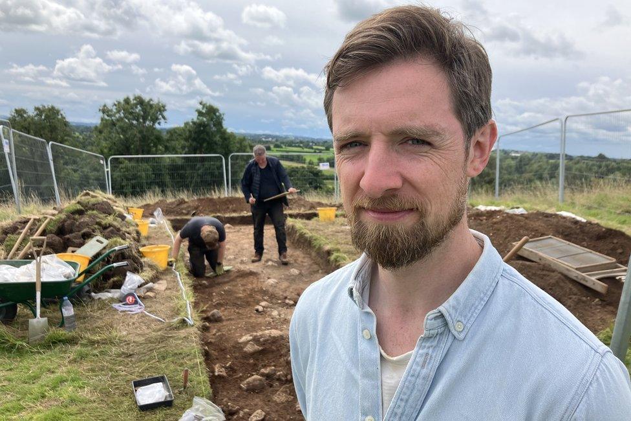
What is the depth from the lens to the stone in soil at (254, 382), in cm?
372.3
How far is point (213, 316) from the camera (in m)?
5.133
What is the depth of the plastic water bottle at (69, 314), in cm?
438.7
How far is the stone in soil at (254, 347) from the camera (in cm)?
430.1
